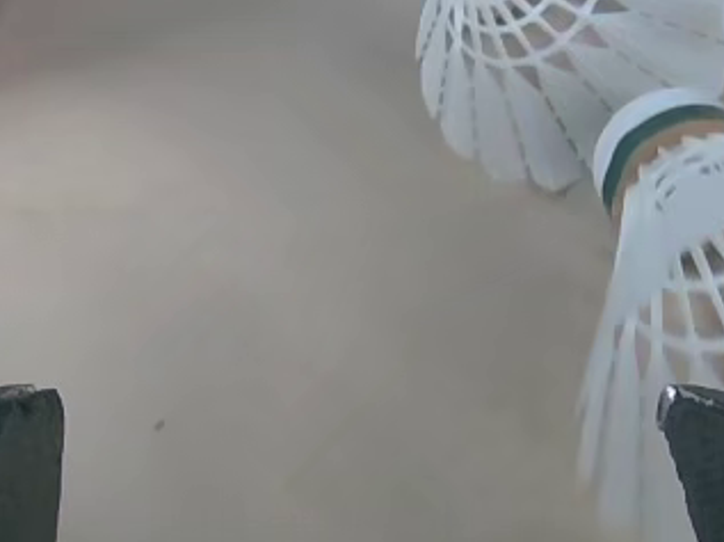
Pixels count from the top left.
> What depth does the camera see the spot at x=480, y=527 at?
12.6 cm
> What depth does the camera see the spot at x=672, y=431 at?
10.5 cm
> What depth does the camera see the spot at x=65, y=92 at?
21.6 cm
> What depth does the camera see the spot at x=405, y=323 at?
15.2 cm
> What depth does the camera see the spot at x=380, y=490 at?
13.2 cm
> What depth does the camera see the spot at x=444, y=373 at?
14.4 cm
